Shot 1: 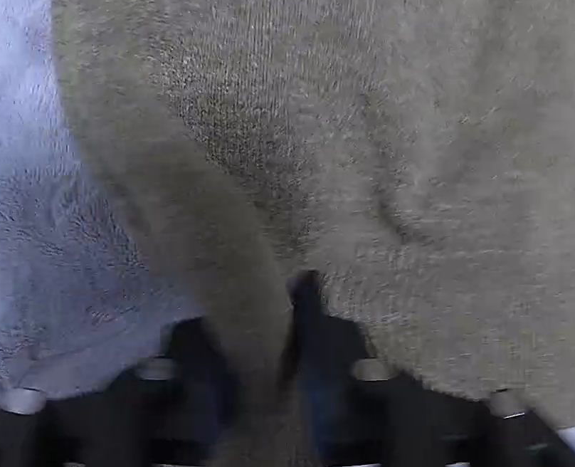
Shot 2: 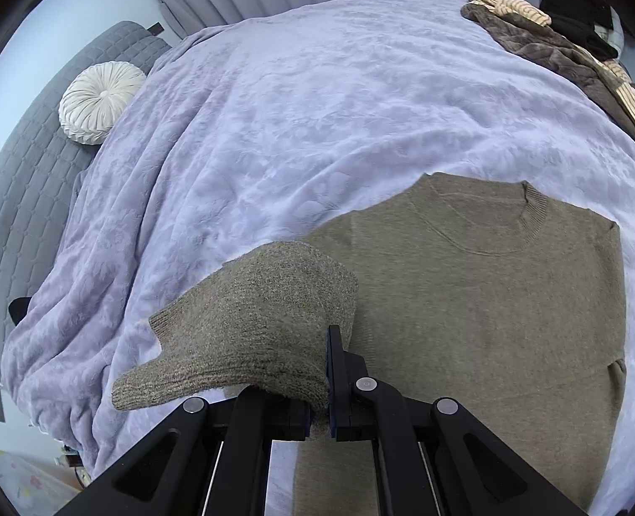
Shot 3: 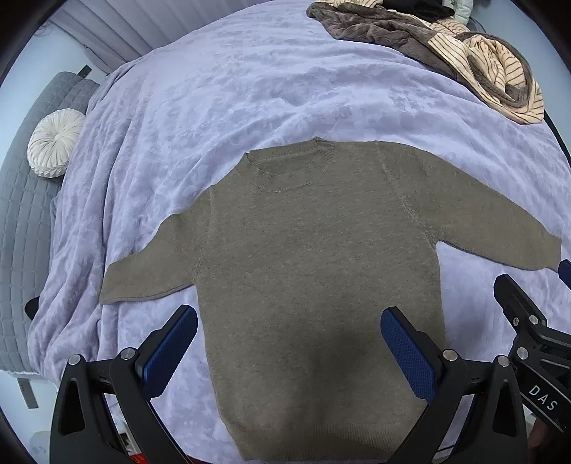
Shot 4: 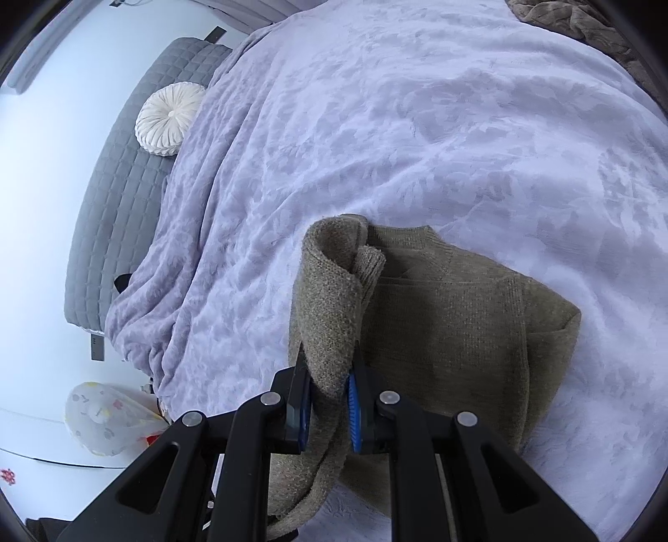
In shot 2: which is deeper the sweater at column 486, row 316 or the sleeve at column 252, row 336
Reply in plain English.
Of the sweater at column 486, row 316 and the sleeve at column 252, row 336, the one farther from the camera is the sweater.
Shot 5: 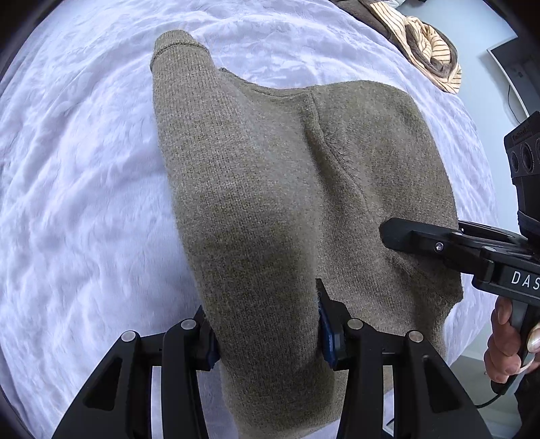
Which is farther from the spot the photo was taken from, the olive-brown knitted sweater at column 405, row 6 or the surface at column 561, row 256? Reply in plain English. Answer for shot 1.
Of the two, the olive-brown knitted sweater at column 405, row 6 and the surface at column 561, row 256, the farther is the surface at column 561, row 256.
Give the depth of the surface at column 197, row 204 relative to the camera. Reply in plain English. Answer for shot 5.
The depth of the surface at column 197, row 204 is 7.3 centimetres.
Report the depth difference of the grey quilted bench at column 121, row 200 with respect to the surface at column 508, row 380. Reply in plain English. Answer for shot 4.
Relative to the surface at column 508, row 380, the grey quilted bench at column 121, row 200 is further back by 64.4 centimetres.
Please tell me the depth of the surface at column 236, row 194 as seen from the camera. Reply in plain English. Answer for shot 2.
The distance between the camera and the surface at column 236, row 194 comes out to 38.2 centimetres.
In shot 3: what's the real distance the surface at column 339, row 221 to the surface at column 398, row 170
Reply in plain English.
The vector from the surface at column 339, row 221 to the surface at column 398, row 170 has a length of 13.4 centimetres.
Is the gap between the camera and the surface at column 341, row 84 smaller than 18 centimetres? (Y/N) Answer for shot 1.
Y.
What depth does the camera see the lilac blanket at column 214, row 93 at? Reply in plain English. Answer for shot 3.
The depth of the lilac blanket at column 214, row 93 is 47.5 centimetres.
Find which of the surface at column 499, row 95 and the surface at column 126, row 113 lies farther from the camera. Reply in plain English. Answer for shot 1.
As for the surface at column 499, row 95 and the surface at column 126, row 113, the farther away is the surface at column 499, row 95.
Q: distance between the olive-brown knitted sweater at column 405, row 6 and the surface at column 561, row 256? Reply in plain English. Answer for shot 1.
The distance of the olive-brown knitted sweater at column 405, row 6 from the surface at column 561, row 256 is about 11.4 centimetres.
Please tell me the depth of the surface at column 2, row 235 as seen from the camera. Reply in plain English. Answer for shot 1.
Relative to the camera, the surface at column 2, row 235 sits at a depth of 11.0 centimetres.
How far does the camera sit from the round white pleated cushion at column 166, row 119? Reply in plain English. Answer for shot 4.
Measured from the camera, the round white pleated cushion at column 166, row 119 is 73.2 centimetres away.
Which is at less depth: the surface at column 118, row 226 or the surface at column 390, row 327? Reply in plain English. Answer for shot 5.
Of the two, the surface at column 118, row 226 and the surface at column 390, row 327, the one nearest the camera is the surface at column 390, row 327.
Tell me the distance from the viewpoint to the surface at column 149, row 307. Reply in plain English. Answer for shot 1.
From where the picture was taken, the surface at column 149, row 307 is about 12.5 centimetres away.
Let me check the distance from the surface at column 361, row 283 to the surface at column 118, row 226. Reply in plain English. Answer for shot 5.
The estimated distance from the surface at column 118, row 226 to the surface at column 361, row 283 is 23.5 centimetres.
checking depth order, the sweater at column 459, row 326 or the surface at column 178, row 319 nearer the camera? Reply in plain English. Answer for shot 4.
Measured from the camera, the closer of the sweater at column 459, row 326 and the surface at column 178, row 319 is the sweater at column 459, row 326.
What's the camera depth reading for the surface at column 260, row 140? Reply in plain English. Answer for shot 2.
The surface at column 260, row 140 has a depth from the camera of 39.8 centimetres.
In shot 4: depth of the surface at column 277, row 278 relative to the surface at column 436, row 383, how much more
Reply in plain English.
Seen from the camera, the surface at column 277, row 278 lies further off than the surface at column 436, row 383 by about 20.1 centimetres.
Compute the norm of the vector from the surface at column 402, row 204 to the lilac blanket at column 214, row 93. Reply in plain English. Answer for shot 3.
From the surface at column 402, row 204 to the lilac blanket at column 214, row 93 it is 54.2 centimetres.
